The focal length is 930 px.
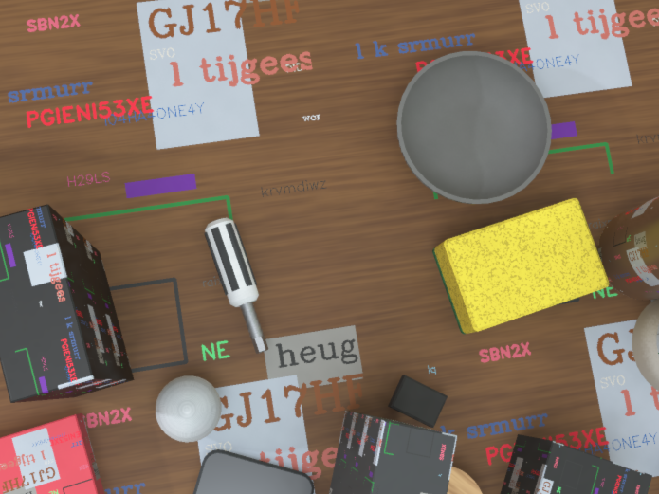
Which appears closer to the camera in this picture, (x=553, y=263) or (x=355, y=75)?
(x=553, y=263)

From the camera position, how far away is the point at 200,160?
0.654 meters

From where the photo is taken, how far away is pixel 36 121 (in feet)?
2.124

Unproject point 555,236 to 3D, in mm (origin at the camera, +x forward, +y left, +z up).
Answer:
(628, -152, 7)

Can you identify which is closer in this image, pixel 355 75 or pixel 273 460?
pixel 273 460

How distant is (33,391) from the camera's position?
0.451 m

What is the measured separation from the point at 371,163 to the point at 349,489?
0.239 metres

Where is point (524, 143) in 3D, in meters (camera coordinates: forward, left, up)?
(0.666, -0.140, 0.074)

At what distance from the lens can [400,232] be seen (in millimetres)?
660

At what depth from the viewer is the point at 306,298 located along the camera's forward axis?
647 millimetres

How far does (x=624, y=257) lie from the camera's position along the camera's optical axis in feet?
2.046

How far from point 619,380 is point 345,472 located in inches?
8.68

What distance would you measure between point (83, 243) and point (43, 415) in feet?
0.440

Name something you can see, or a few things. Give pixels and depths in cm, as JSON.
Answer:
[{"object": "bowl", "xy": [473, 127], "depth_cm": 67.2}, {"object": "ball", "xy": [188, 409], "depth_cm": 58.7}, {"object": "box", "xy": [35, 478], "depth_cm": 58.8}, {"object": "screwdriver", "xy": [235, 274], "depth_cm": 62.4}]

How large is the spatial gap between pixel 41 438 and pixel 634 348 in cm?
40.8

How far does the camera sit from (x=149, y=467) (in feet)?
2.037

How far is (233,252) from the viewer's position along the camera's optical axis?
2.054 feet

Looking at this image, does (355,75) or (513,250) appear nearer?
(513,250)
